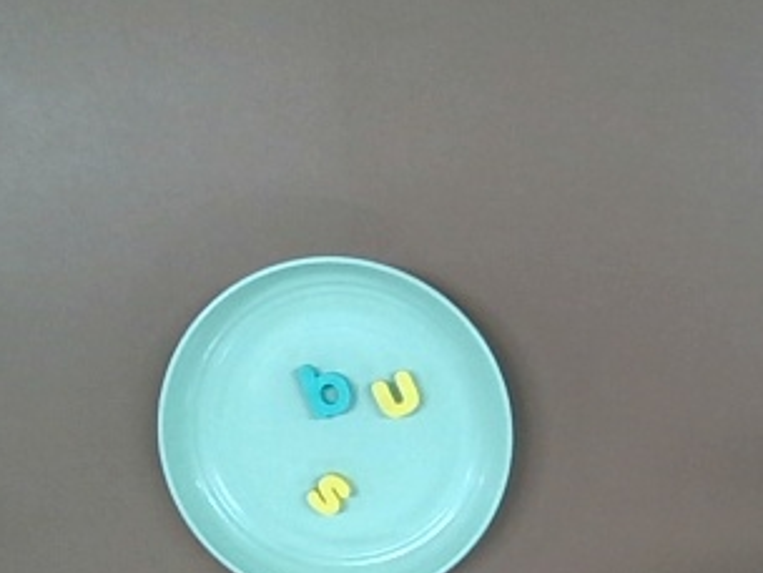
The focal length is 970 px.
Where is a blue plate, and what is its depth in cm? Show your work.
Position in the image: (254, 433)
Edges: (159, 431), (510, 431)
Size in pixels = 510 - 159 = 351 px
Actual size: about 19.6 cm
Distance from the camera = focal length * actual size / size in pixels = 970 * 19.6 / 351 = 54.2 cm
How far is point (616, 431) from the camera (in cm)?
56.2
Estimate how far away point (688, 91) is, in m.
0.53
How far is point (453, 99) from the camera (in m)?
0.53
